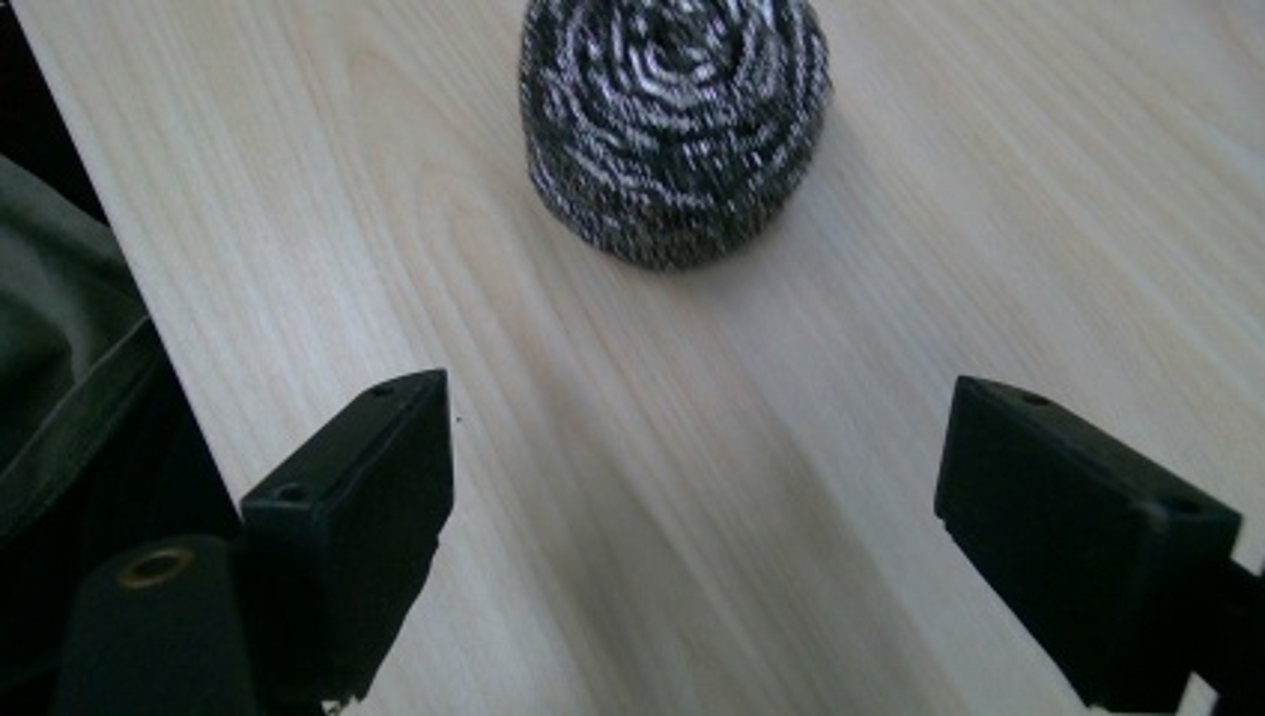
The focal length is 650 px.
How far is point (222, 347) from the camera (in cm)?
14.3
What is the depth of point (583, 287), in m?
0.144
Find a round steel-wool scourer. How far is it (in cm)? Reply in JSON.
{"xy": [672, 88], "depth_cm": 11.1}
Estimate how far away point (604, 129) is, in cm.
11.3
